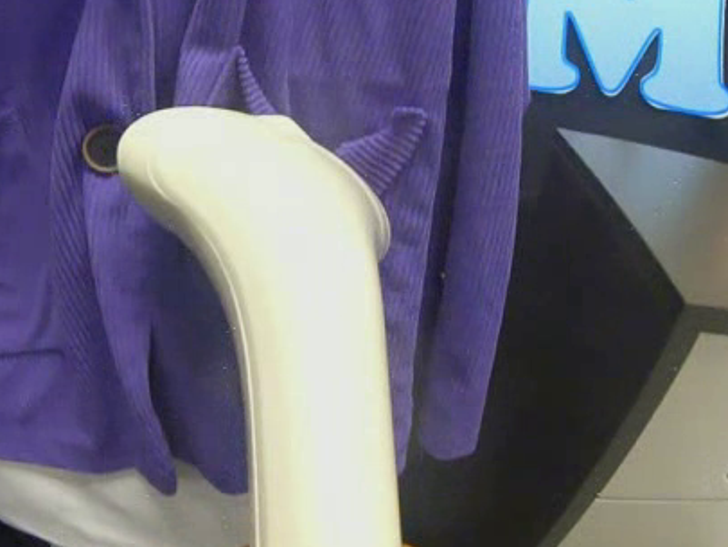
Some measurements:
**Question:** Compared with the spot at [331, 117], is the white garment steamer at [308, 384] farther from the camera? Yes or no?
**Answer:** No

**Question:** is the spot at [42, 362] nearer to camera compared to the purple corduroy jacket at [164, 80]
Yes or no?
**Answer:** No

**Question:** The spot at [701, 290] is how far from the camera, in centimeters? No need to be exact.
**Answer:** It's about 25 cm away.

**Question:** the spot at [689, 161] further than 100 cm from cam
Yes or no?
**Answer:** No

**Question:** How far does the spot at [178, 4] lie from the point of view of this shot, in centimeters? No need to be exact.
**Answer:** Approximately 21 cm.

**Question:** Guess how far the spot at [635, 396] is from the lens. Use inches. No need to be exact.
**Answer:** The depth is 11 in.

